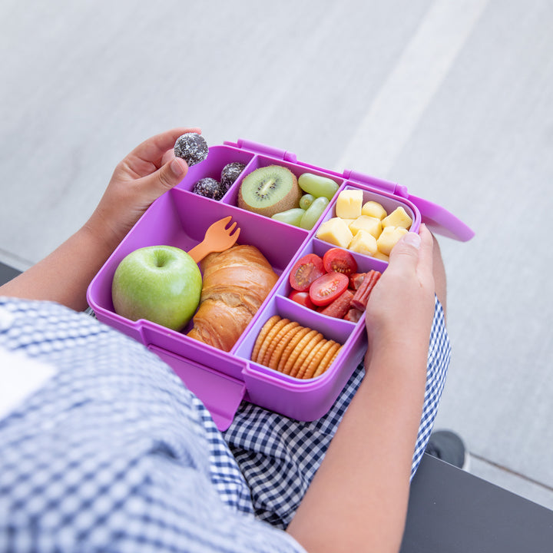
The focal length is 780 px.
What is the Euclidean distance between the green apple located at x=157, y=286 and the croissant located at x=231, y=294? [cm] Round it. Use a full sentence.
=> The croissant located at x=231, y=294 lies at a distance from the green apple located at x=157, y=286 of about 6 centimeters.
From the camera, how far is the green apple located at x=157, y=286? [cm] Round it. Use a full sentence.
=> From the viewpoint of this photo, the green apple located at x=157, y=286 is 58 centimeters away.
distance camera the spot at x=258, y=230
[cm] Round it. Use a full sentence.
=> The camera sees the spot at x=258, y=230 at a depth of 65 centimeters.
